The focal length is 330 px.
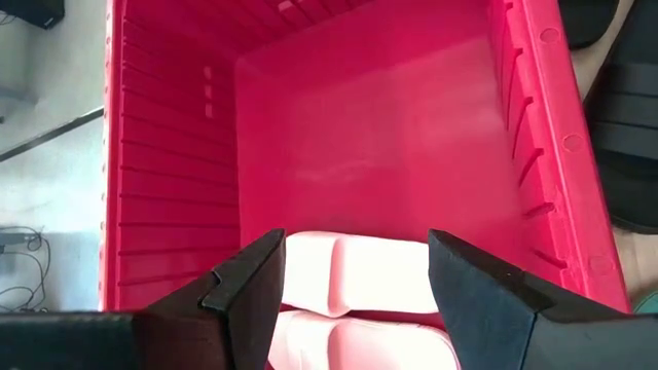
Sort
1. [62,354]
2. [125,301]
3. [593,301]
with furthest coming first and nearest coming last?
[125,301], [593,301], [62,354]

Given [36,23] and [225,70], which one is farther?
[36,23]

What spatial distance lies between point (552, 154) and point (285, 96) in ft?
1.307

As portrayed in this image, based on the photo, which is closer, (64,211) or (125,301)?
(125,301)

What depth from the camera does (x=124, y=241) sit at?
35.4 centimetres

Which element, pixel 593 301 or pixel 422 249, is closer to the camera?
pixel 593 301

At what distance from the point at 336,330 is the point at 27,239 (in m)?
3.213

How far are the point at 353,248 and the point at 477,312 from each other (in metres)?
0.321

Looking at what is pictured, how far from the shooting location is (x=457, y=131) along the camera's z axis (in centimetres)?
39.3

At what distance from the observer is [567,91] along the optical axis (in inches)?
7.21

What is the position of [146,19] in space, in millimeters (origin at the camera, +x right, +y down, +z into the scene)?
(-245, -225, 438)

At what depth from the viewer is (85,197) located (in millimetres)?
2334

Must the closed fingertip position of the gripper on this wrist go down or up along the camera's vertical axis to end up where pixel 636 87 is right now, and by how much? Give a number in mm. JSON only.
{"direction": "up", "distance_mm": 103}

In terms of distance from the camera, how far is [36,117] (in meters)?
2.790

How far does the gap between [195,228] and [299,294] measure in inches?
6.43

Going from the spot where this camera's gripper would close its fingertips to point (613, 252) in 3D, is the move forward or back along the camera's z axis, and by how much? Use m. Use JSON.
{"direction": "forward", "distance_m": 0.058}

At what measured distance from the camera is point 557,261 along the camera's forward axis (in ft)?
0.637

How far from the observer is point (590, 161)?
0.175 meters

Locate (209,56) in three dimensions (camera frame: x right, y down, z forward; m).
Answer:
(-0.194, -0.210, 0.527)

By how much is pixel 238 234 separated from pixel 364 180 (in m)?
0.212

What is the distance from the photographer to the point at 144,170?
397 millimetres

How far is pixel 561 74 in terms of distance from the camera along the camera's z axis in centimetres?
18.6

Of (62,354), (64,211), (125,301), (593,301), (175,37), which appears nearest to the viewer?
(62,354)

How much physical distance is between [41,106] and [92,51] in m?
0.742

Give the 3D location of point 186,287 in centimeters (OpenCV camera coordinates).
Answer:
(-2.9, 2.0, 6.7)

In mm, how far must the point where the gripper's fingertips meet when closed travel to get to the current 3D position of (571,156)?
143

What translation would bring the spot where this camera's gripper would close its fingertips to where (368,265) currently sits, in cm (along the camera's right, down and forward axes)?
(3.3, 7.0, 27.4)
